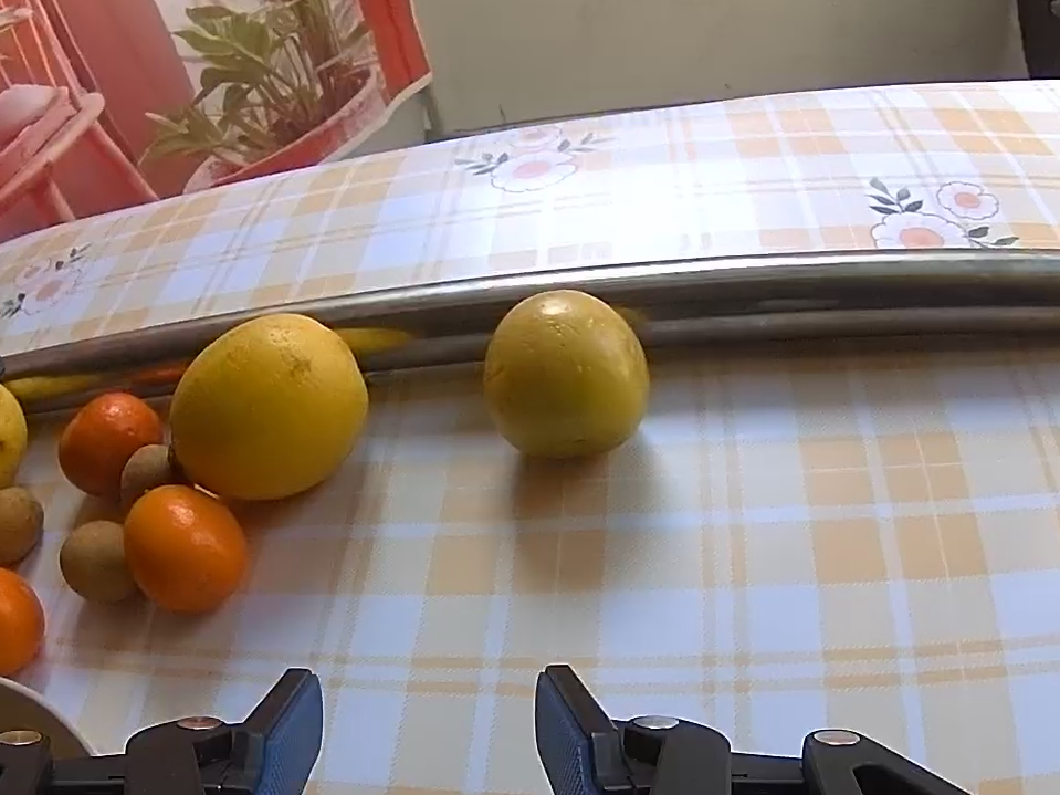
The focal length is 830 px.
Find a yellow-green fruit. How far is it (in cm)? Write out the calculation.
Location: (567, 380)
Opposite edges: (565, 291), (565, 457)
Span in pixels = 457 - 291 = 166 px
Real span ≈ 4.6 cm
Distance from the camera = focal length · real span / span in pixels = 830 · 4.6 / 166 = 23.0 cm
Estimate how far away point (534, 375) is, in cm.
21.7
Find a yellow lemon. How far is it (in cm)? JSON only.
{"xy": [266, 415], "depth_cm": 23.2}
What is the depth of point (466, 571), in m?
0.230
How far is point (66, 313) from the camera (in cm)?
39.6
